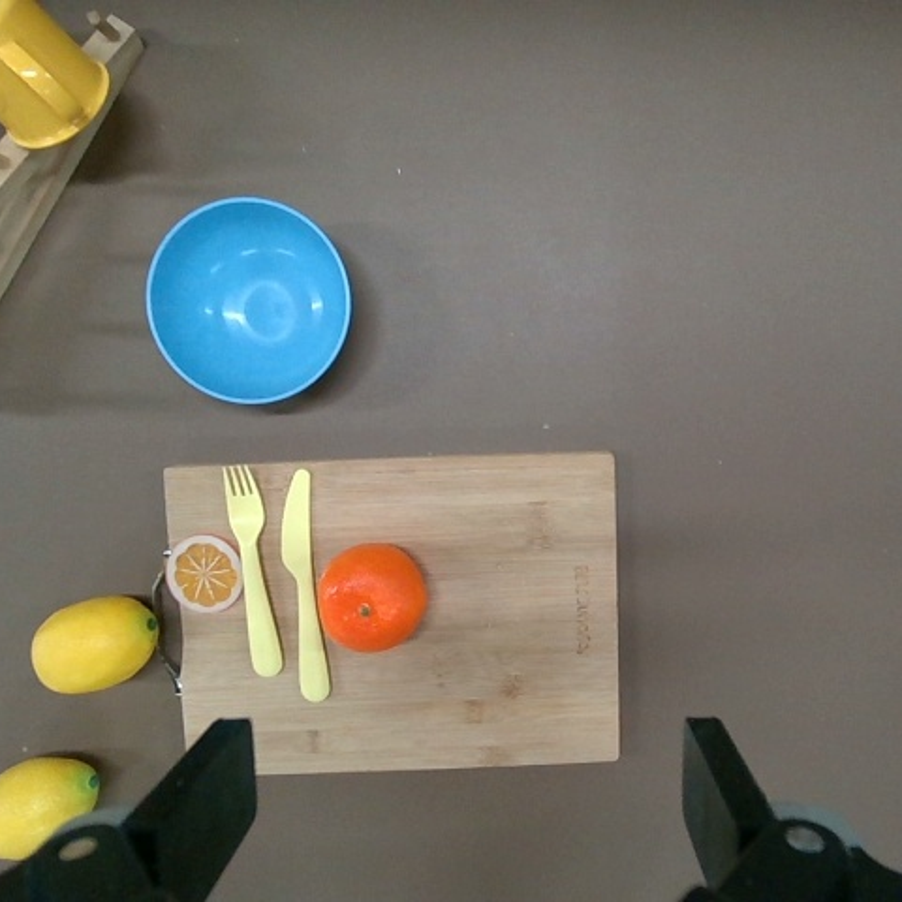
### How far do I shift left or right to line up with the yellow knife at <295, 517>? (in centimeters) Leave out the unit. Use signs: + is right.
-15.2

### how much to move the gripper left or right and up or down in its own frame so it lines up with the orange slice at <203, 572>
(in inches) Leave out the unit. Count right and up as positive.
[-8.7, -2.1]

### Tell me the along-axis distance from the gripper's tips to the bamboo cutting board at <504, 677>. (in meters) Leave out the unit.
0.375

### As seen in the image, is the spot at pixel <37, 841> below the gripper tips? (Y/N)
Y

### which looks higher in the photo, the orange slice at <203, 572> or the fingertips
the orange slice at <203, 572>

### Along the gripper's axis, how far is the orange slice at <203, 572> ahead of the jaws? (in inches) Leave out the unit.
14.3

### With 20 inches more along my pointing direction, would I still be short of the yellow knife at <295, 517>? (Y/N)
N

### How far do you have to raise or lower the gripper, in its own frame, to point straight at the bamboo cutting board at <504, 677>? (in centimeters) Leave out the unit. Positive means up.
-13.6

